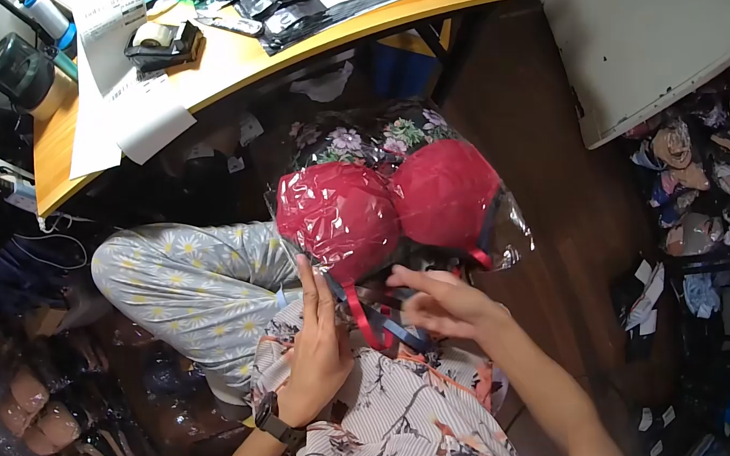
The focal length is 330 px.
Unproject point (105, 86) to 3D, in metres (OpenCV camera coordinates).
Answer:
(-0.355, -0.190, 0.317)

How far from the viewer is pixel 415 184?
0.404 meters

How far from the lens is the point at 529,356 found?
1.028ft

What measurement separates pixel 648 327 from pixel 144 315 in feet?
5.373

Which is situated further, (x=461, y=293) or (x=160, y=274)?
(x=160, y=274)

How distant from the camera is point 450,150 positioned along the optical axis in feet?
1.454

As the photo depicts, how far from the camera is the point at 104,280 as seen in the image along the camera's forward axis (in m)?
0.365

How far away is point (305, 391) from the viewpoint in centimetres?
30.5

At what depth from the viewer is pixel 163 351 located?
67.5 centimetres

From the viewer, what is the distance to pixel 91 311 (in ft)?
2.433

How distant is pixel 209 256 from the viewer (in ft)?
1.433

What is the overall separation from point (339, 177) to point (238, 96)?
735 millimetres

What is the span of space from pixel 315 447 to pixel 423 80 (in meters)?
0.881

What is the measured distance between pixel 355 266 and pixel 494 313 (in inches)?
6.48

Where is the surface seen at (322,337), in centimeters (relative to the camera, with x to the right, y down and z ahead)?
(-4.2, 11.0, 31.8)

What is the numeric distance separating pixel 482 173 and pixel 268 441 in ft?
1.378

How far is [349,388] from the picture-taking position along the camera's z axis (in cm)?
35.2

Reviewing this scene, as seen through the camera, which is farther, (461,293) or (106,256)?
(106,256)

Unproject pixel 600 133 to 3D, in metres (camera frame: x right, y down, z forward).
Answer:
(0.901, -0.347, 0.990)

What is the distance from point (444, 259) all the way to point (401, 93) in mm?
616
